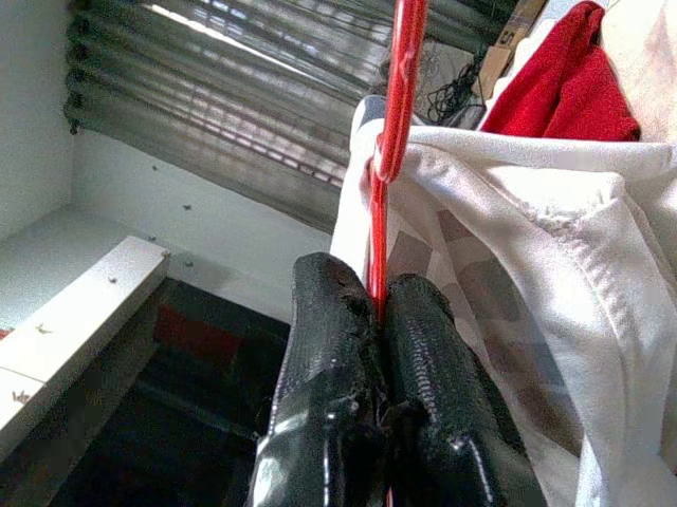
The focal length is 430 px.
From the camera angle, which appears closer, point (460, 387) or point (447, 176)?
point (460, 387)

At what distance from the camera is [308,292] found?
0.263ft

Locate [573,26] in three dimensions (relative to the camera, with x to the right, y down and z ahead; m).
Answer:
(0.196, -0.188, 0.359)

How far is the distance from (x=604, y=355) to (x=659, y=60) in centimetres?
27.0

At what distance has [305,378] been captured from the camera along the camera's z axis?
0.202 feet

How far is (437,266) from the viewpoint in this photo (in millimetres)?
139

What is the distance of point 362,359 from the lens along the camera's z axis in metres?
0.063

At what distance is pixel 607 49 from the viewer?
13.80 inches

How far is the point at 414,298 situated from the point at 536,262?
0.066 m

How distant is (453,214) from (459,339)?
0.069 metres

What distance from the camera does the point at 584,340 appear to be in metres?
0.121

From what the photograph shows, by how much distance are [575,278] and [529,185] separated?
3.3 cm

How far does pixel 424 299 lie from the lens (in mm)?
80

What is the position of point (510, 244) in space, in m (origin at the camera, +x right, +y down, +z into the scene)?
(0.051, -0.001, 0.130)

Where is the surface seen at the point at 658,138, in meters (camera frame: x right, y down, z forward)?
(0.197, -0.068, 0.265)

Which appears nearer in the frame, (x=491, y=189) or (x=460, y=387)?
(x=460, y=387)

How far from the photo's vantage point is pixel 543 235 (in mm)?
129

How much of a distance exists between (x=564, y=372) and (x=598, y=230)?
4.4cm

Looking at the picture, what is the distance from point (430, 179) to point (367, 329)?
0.225 ft

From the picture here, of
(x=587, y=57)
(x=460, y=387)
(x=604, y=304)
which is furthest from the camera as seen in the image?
(x=587, y=57)

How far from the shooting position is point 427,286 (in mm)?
85

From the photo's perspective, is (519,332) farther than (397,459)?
Yes

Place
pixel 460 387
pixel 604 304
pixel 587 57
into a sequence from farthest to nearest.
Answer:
pixel 587 57
pixel 604 304
pixel 460 387
